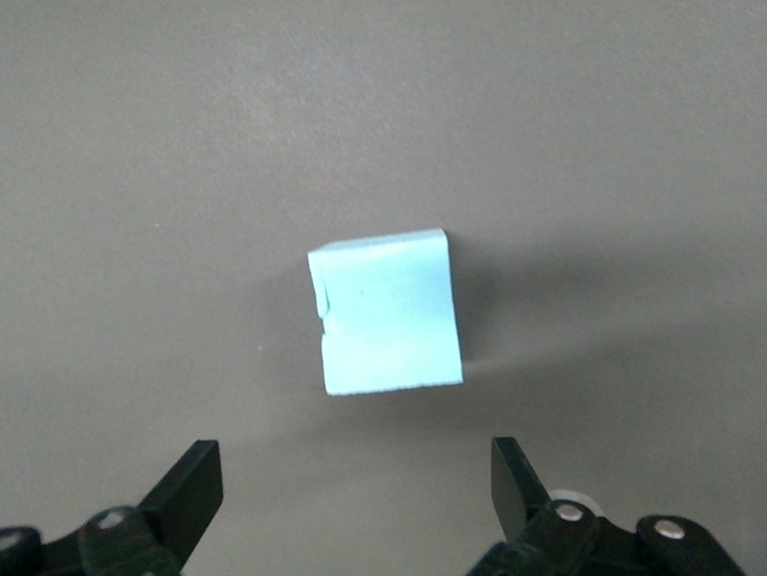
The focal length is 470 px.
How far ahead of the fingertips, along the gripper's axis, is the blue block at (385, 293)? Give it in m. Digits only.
0.028

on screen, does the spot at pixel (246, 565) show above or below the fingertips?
below

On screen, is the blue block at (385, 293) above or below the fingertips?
above

